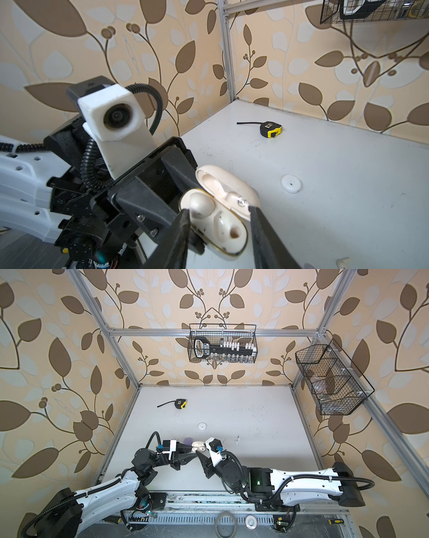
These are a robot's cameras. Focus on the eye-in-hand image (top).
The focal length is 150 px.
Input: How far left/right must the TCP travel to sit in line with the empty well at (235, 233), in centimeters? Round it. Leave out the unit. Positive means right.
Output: +1
